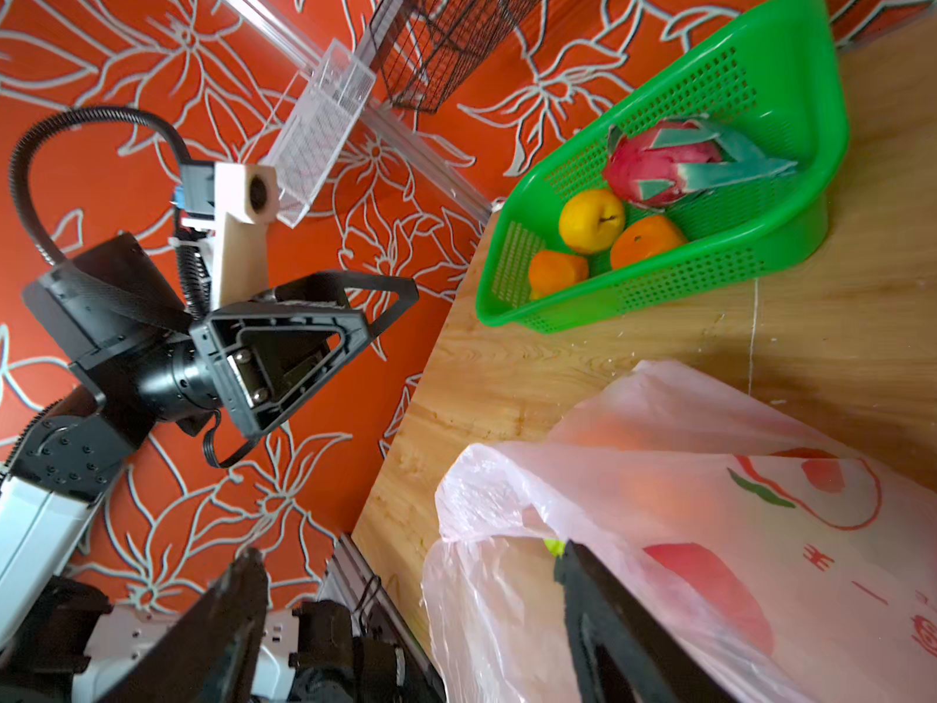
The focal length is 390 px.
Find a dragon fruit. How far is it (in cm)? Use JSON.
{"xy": [687, 157], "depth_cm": 39.8}
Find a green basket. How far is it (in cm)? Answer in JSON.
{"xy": [758, 77], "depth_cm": 39.9}
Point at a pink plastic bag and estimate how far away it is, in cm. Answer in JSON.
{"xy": [809, 569], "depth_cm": 17.5}
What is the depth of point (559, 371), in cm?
50.7
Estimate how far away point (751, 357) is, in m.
0.33
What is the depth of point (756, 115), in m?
0.42
